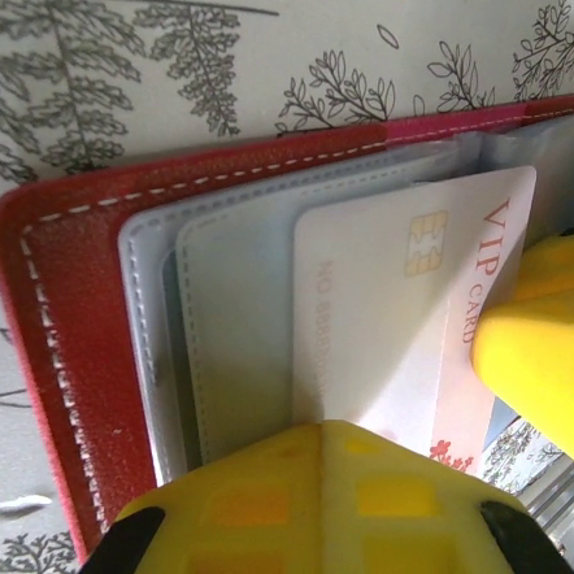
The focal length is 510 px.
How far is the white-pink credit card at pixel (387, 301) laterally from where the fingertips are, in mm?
12 millimeters to the right
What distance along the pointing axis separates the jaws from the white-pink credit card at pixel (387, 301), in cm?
0.9 centimeters
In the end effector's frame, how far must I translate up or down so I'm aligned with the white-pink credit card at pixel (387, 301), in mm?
26 millimeters up
